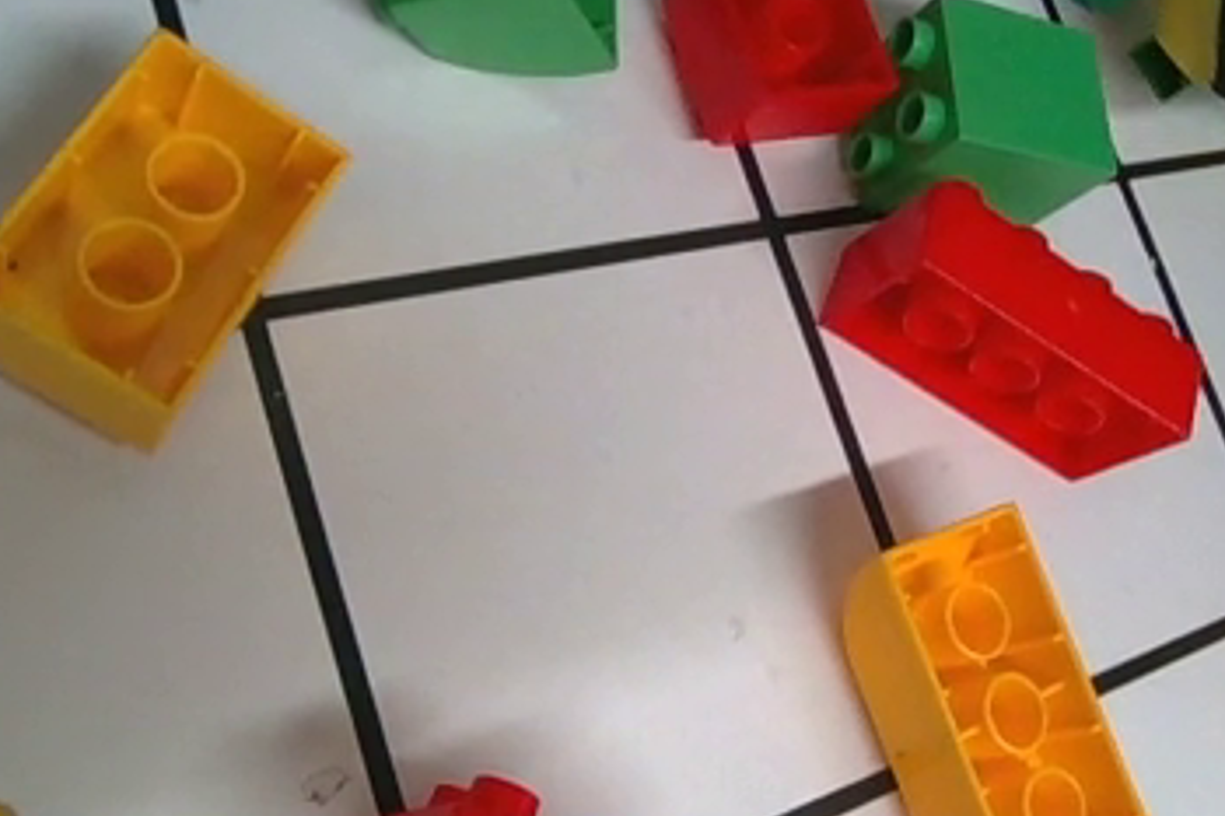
Would nudging the camera rightward bring the yellow lego at (134, 257) closer to the middle of the view?
Answer: no
Splitting the image down the middle, would the left piece hold less or more of the yellow lego at (134, 257) than the right piece?
Answer: more
